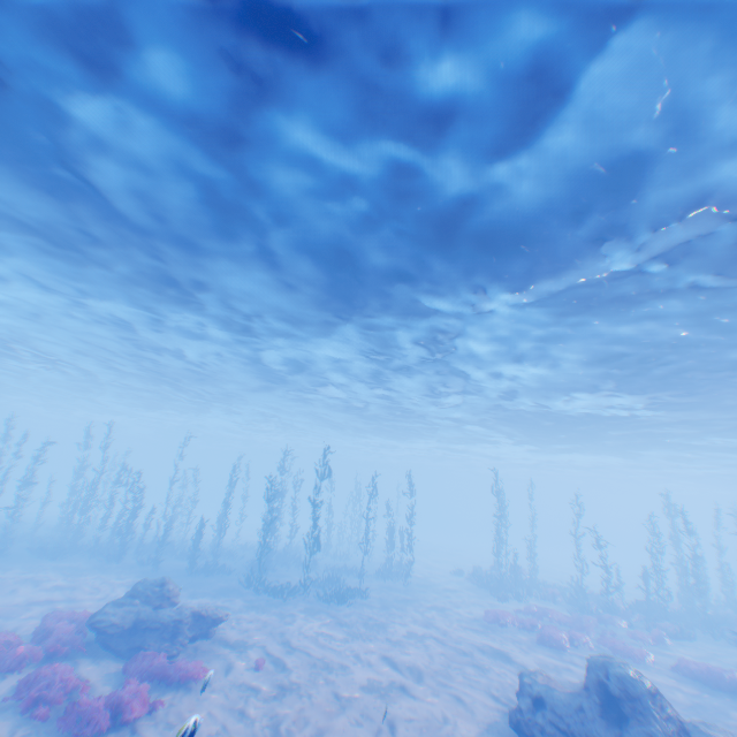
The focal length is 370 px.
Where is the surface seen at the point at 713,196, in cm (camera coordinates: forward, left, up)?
(823, -770, 384)

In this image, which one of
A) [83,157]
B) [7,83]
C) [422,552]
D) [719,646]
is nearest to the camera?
[7,83]

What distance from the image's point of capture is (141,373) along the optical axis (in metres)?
29.2

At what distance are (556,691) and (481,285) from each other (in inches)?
460

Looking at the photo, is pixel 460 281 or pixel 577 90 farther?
pixel 460 281

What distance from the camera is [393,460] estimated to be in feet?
246

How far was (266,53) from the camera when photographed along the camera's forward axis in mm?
6453

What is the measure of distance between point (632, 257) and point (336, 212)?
8.39 metres

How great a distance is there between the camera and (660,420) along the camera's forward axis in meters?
26.1

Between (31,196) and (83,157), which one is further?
(31,196)

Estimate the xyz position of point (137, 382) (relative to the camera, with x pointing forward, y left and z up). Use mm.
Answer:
(32438, 20324, -1267)

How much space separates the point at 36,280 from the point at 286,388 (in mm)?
16088

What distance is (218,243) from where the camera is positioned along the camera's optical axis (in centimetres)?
1185

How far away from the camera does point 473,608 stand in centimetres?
2152

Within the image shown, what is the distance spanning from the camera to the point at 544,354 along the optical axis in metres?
17.3

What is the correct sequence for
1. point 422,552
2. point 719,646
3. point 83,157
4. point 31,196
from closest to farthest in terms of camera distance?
point 83,157
point 31,196
point 719,646
point 422,552

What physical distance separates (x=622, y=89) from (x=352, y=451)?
6577 cm

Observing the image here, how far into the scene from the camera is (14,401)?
5216 centimetres

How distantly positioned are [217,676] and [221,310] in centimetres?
1323

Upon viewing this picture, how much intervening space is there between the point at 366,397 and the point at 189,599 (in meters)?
16.5

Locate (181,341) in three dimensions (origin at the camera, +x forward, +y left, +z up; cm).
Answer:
(2103, 1068, 154)

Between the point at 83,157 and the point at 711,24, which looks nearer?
the point at 711,24

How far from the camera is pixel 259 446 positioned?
254 ft
